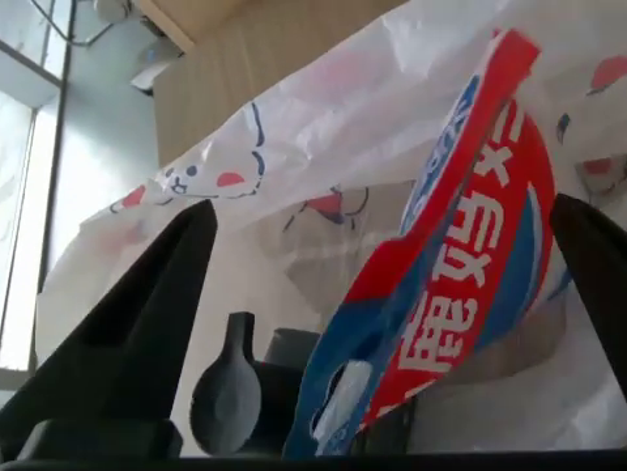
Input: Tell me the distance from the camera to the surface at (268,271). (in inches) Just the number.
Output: 11.2
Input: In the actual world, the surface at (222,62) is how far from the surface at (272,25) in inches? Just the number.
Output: 2.6
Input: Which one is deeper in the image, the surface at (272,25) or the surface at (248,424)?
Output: surface at (272,25)
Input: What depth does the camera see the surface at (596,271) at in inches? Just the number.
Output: 3.5
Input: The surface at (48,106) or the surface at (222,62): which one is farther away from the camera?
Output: surface at (48,106)
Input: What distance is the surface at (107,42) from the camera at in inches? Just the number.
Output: 100.0
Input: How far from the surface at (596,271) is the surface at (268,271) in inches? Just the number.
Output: 8.5
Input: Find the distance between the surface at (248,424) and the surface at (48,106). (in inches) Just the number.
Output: 114.1
